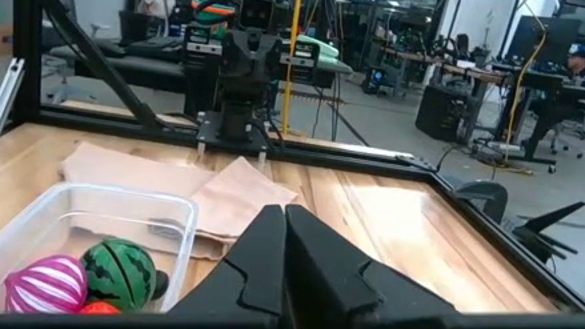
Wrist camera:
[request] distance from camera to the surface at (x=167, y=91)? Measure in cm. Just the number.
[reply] 112.5
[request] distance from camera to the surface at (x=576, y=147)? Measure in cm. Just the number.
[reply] 551.1
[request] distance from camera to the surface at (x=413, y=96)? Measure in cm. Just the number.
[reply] 550.4
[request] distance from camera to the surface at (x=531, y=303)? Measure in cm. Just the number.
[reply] 49.3
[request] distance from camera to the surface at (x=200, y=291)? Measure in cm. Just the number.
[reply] 6.3
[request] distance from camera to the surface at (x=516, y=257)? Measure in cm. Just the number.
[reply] 56.7
